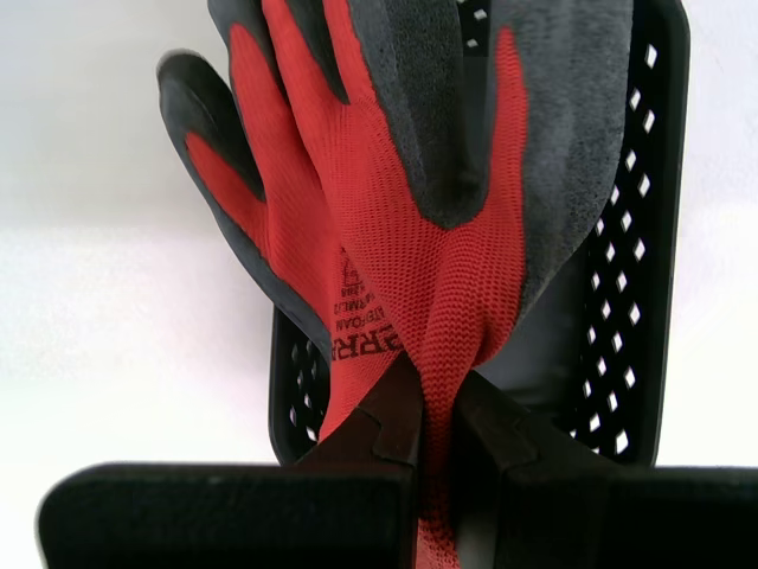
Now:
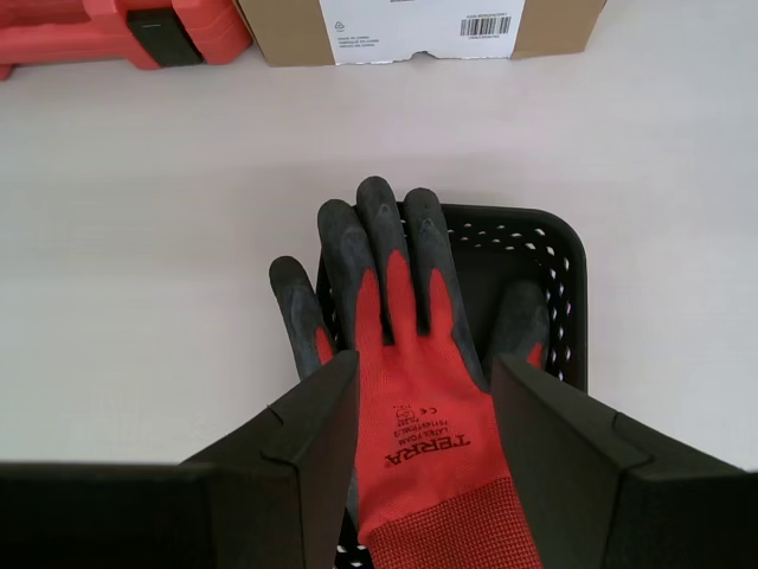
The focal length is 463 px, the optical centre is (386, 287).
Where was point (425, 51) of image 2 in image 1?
out of view
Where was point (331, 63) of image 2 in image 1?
out of view
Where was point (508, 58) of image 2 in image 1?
out of view
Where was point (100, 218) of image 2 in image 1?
out of view
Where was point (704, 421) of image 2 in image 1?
out of view
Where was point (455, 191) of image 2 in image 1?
out of view
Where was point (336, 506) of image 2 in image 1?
on the gripper
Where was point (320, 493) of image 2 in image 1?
on the gripper
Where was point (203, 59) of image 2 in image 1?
out of view
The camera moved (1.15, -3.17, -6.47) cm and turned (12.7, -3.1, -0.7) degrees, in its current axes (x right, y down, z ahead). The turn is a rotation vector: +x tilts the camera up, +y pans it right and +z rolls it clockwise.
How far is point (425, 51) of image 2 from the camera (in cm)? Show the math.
Same point in image 1: out of view, so can't triangulate
Estimated depth ~ 30.9 cm
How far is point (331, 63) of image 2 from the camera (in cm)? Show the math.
Same point in image 1: out of view, so can't triangulate
Estimated depth ~ 32.2 cm
